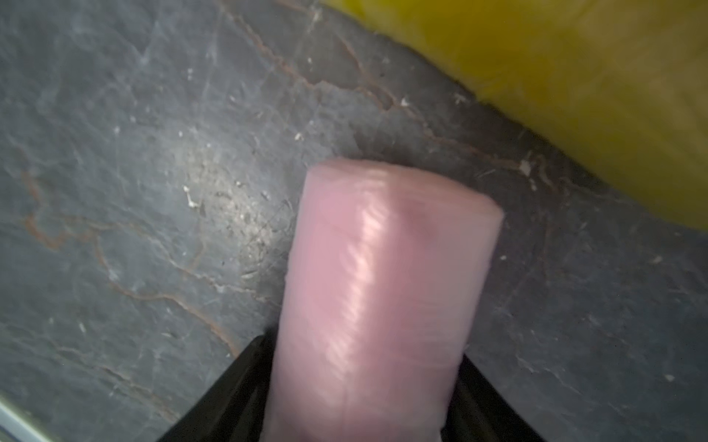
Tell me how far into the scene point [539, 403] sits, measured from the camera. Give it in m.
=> I'd estimate 0.109 m.
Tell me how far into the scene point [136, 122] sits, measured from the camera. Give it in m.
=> I'd estimate 0.084 m.
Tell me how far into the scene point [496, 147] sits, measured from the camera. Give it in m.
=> I'd estimate 0.087 m.
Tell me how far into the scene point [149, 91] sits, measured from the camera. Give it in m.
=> I'd estimate 0.082 m.
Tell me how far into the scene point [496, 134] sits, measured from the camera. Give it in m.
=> I'd estimate 0.086 m.
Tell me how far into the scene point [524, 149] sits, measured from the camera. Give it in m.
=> I'd estimate 0.088 m.
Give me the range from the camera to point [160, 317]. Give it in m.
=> The camera is 0.098 m from point [160, 317].
